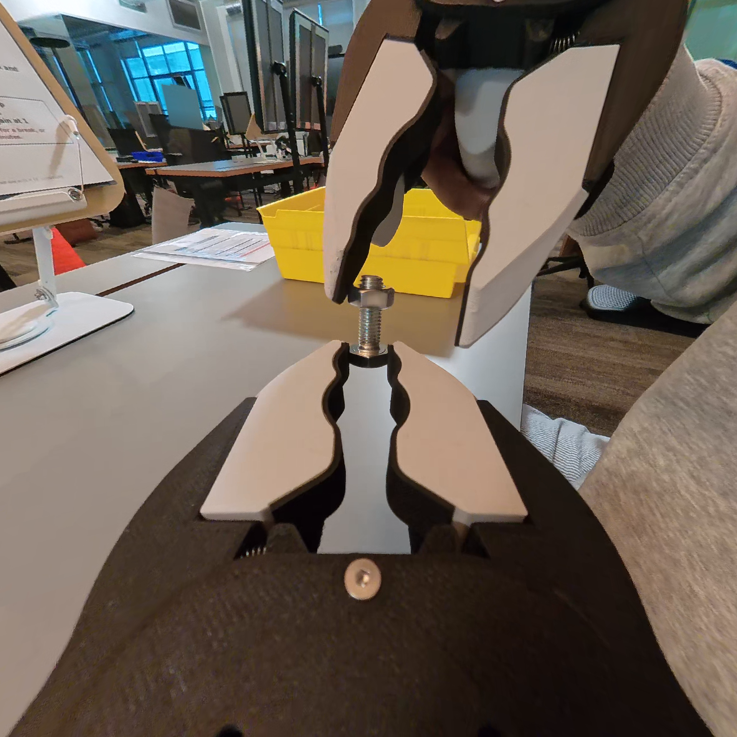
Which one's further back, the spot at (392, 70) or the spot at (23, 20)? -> Of the two, the spot at (392, 70) and the spot at (23, 20), the farther is the spot at (23, 20).
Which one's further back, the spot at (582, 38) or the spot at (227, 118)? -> Of the two, the spot at (582, 38) and the spot at (227, 118), the farther is the spot at (227, 118).
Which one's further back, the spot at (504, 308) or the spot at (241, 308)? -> Of the two, the spot at (504, 308) and the spot at (241, 308), the farther is the spot at (241, 308).
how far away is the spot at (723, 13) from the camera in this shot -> The spot at (723, 13) lies at roughly 3.505 m from the camera.
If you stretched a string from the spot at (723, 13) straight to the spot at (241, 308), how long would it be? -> The actual distance between the spot at (723, 13) and the spot at (241, 308) is close to 6.534 m.
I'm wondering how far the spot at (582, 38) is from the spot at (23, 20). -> The 3D distance between the spot at (23, 20) and the spot at (582, 38) comes to 8.436 m.
